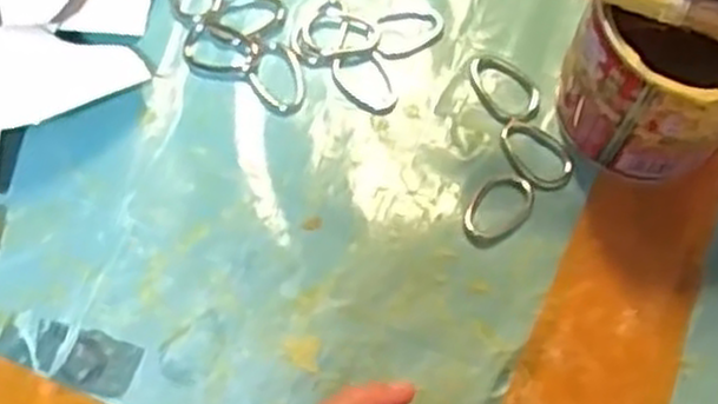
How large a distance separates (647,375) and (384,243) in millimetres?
101

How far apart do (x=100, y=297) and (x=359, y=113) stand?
11.2cm

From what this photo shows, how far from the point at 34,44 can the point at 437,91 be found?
5.63 inches

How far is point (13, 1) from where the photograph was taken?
317 millimetres

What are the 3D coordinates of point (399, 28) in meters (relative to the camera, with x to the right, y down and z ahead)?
(0.015, -0.066, 0.351)

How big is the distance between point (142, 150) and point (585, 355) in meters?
0.173

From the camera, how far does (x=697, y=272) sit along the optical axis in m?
0.319

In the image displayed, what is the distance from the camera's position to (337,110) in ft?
1.117

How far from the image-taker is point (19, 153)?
33.0cm

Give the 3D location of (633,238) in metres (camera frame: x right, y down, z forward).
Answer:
(0.098, 0.013, 0.323)

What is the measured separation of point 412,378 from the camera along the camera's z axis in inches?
12.20

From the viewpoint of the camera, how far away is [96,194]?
1.078 feet

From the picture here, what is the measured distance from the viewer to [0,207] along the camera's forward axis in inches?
12.97

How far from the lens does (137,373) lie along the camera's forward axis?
1.022ft

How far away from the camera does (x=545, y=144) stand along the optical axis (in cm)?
33.3

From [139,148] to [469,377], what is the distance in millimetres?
143

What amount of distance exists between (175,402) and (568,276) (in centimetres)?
14.1

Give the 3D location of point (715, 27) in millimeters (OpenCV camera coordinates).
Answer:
(102, -50, 261)
